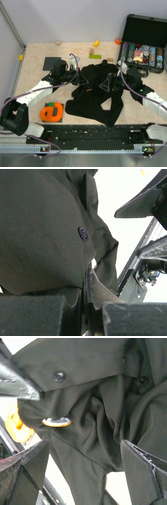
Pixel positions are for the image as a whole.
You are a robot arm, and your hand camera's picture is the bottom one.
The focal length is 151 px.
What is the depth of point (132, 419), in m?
0.24
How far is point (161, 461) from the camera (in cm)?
9.2
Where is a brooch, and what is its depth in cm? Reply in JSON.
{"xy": [56, 422], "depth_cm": 22.0}
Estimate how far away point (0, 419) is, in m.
0.58
